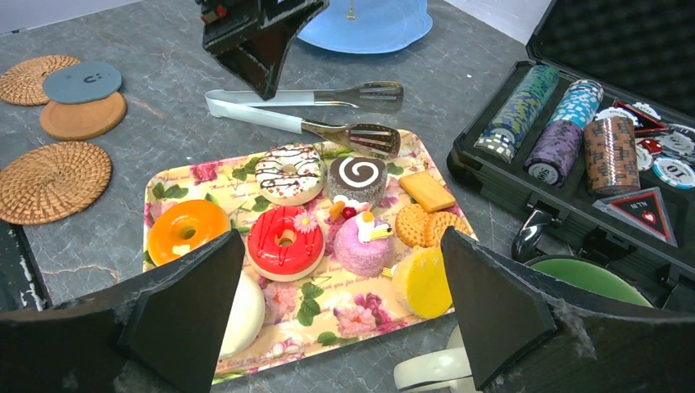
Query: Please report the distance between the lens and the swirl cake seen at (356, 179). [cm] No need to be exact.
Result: 34 cm.
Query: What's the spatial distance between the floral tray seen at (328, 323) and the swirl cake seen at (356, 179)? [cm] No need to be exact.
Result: Roughly 13 cm in a straight line.
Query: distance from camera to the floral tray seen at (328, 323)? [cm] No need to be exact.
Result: The depth is 29 cm.
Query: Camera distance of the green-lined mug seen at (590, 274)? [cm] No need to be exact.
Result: Somewhere near 22 cm.
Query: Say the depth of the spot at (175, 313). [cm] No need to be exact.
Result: Its depth is about 9 cm.
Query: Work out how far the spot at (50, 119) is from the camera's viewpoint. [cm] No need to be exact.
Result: I'd say 40 cm.
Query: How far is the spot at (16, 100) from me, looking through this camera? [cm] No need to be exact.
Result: Its depth is about 42 cm.
